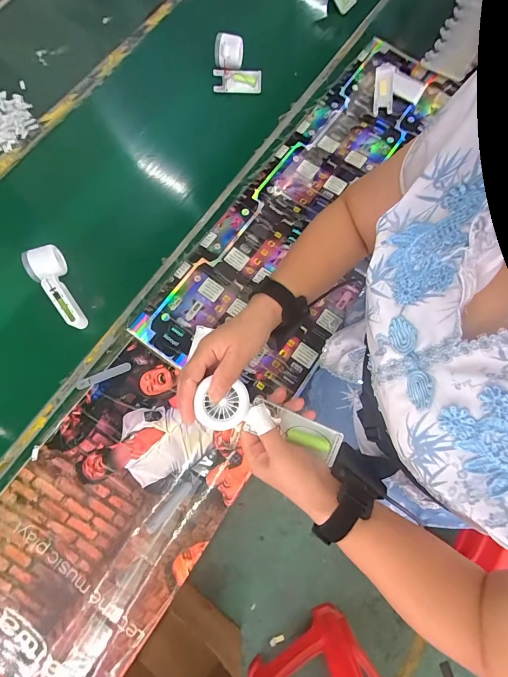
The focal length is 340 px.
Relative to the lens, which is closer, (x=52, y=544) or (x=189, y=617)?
(x=52, y=544)

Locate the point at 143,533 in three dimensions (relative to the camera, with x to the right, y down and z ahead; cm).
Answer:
(-17.5, 30.8, 53.2)

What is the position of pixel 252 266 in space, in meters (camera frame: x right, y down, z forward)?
(-0.004, -0.138, 0.648)

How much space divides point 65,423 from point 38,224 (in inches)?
21.89

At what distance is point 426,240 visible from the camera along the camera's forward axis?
26.4 centimetres

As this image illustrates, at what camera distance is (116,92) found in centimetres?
78.3

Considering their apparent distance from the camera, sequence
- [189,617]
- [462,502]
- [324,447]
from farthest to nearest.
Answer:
[189,617] > [324,447] > [462,502]

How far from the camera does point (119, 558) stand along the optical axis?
0.524 meters

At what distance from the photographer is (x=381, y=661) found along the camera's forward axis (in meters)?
1.096

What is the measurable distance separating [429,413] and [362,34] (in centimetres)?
95.3

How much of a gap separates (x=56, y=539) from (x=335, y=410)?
0.481 metres

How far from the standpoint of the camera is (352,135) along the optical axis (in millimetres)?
726

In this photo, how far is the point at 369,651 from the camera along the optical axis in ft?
3.612

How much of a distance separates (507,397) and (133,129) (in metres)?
0.924

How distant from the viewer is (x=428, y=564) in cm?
31.3

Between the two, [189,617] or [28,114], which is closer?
[28,114]

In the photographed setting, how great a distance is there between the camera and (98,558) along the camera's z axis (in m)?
0.522

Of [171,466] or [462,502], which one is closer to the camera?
[462,502]

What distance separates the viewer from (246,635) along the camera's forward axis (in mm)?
1076

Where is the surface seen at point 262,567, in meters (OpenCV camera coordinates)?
(0.029, 0.784, 1.156)

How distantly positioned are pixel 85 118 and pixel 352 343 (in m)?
0.776

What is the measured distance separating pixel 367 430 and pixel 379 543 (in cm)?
11.9

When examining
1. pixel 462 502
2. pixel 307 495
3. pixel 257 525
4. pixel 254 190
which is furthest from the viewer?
pixel 257 525
